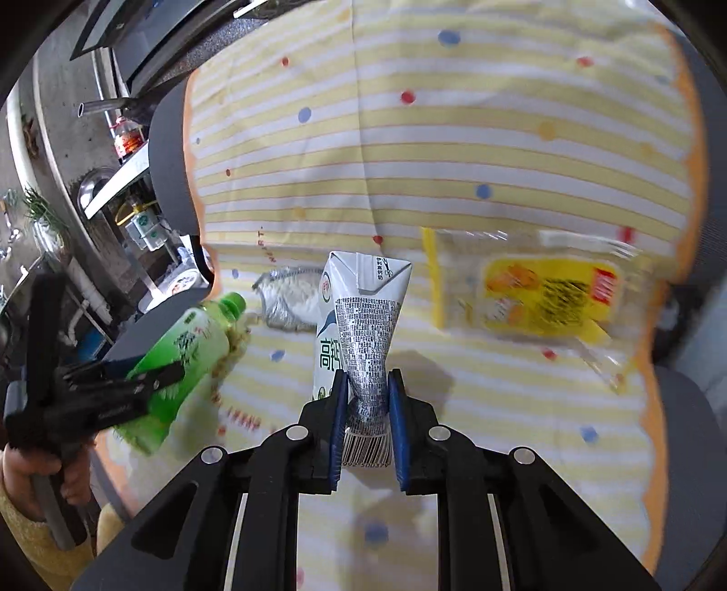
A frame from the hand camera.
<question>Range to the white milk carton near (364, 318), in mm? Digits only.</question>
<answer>114</answer>
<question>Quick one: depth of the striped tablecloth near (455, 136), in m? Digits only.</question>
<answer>0.156</answer>
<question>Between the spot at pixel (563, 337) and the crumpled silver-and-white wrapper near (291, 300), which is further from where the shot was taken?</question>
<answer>crumpled silver-and-white wrapper near (291, 300)</answer>
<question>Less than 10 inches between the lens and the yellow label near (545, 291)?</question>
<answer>yes</answer>
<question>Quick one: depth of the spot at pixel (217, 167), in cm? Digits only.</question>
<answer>28.1</answer>
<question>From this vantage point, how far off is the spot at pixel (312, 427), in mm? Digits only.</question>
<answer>80</answer>
